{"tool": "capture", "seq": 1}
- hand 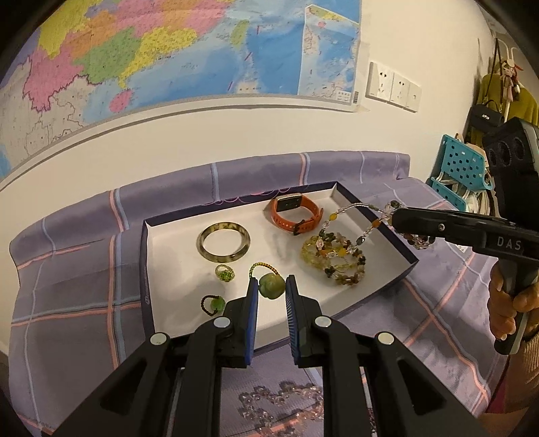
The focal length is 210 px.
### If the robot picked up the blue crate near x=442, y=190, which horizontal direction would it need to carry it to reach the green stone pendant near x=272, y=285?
left

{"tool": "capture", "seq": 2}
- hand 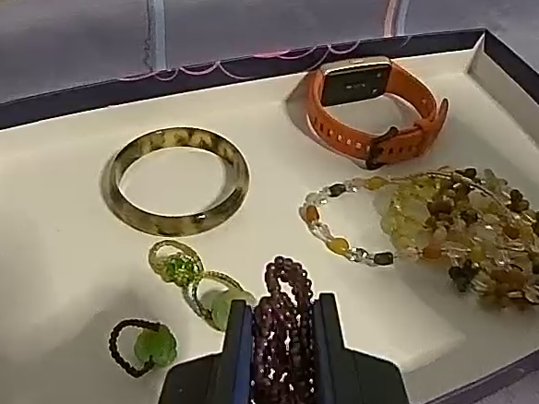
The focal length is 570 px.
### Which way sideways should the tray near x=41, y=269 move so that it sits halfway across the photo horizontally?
right

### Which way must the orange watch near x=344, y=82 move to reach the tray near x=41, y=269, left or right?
left

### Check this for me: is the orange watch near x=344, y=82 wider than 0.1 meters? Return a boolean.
false

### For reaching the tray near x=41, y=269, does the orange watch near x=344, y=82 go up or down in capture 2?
down

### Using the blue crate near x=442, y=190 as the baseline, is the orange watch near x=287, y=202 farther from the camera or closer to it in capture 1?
closer

